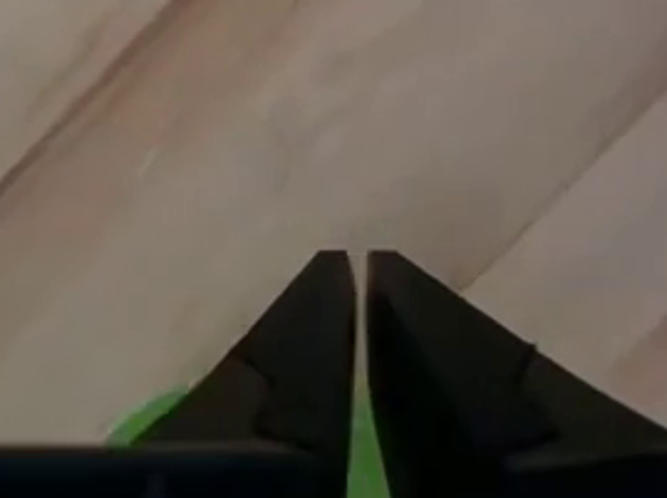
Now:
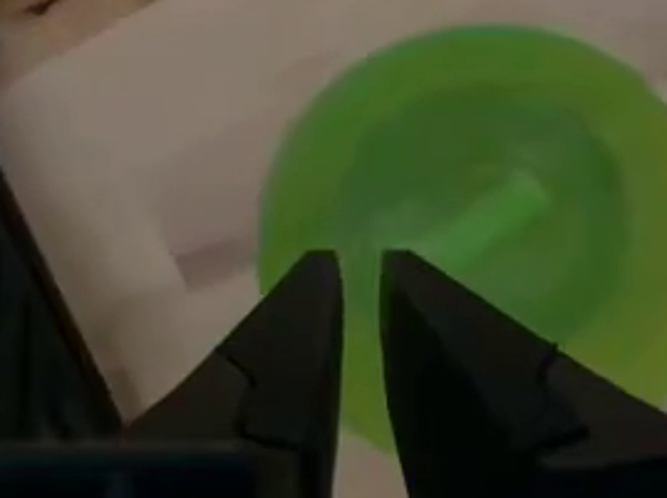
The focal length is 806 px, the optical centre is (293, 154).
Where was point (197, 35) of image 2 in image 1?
[1, 428]
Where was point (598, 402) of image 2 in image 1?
on the gripper
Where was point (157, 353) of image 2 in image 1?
out of view
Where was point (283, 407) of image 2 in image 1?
on the gripper
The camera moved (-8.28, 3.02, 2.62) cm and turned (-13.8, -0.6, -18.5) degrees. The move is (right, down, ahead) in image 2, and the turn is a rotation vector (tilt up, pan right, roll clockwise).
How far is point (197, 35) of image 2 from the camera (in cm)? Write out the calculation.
In image 1: (1, 428)
Lens distortion: small
With the camera's turn undone = (1, 428) rotated by (13.8, 0.6, 18.5) degrees = (-18, 127)
Shift in x = -18 - 197 = -215 px
Pixels from centre = -18 - 293 = -311 px
Depth = (focal length * move right - pixels from centre * move ahead) / shift = (806 * (-8.28) - (-311) * 2.62) / (-215) = (-6673.68 - (-814.82)) / (-215) = -5858.86 / (-215) = 27.3 cm
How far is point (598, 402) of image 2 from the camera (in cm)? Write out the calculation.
In image 1: it moves with the camera, so can't triangulate
Depth by eye ~ 6.5 cm
